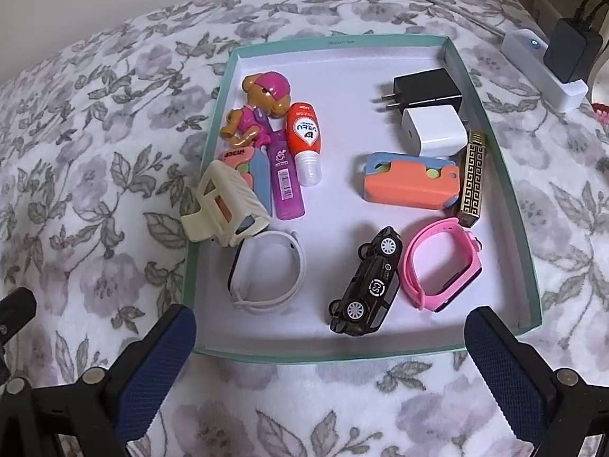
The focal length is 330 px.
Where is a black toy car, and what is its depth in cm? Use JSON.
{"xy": [369, 283], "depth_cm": 18.4}
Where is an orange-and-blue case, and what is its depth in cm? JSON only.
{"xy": [409, 185], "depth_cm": 22.2}
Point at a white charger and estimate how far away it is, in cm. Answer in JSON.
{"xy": [433, 130], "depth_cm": 23.5}
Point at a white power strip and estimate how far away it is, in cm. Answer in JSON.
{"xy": [539, 66], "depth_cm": 27.7}
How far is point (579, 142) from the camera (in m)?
0.26
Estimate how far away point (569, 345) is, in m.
0.18
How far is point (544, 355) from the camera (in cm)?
17.9
